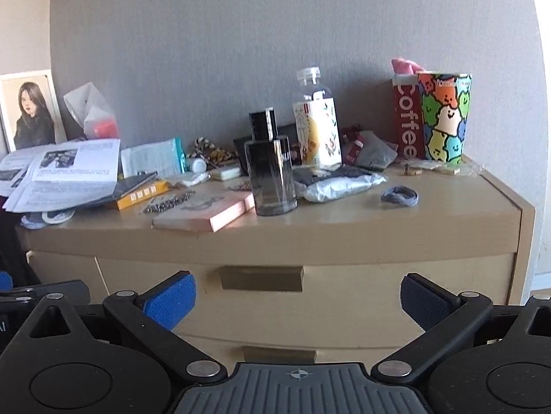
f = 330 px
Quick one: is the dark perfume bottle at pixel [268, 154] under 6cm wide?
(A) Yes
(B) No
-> A
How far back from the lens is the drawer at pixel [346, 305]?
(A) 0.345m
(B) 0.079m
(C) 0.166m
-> A
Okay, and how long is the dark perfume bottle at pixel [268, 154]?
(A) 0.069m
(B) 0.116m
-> B
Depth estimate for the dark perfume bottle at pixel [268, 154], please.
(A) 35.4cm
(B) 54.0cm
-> A
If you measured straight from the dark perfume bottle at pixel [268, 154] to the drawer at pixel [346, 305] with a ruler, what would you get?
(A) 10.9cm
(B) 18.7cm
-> B
